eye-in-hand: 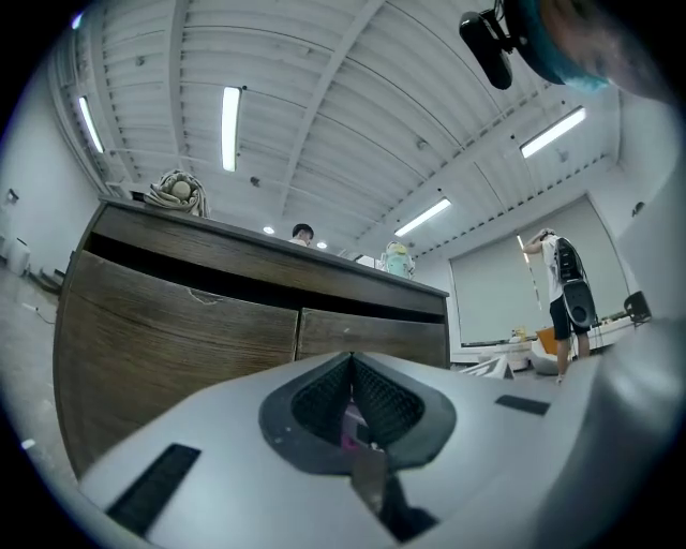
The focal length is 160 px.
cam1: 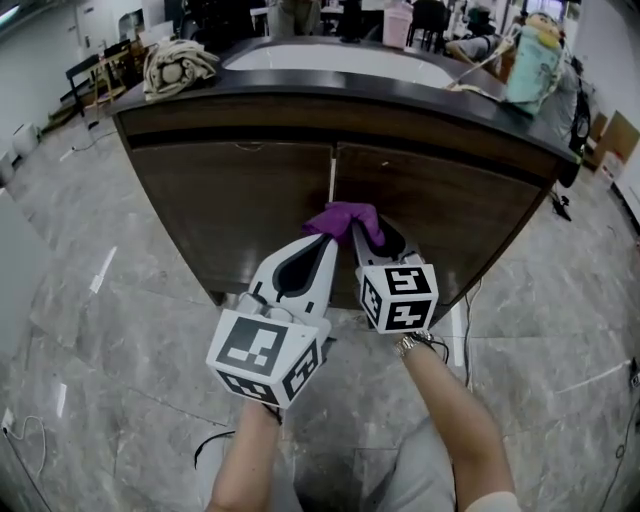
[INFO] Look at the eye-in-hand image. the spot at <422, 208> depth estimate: 269 centimetres
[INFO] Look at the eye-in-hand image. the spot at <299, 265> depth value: 24 centimetres
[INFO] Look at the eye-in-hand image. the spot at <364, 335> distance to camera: 26 centimetres
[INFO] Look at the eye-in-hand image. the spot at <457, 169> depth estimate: 180 centimetres
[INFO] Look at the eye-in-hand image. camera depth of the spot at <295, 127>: 158 centimetres
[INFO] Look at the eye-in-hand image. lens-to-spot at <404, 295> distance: 33 centimetres
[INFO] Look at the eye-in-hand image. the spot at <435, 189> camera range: 221 centimetres
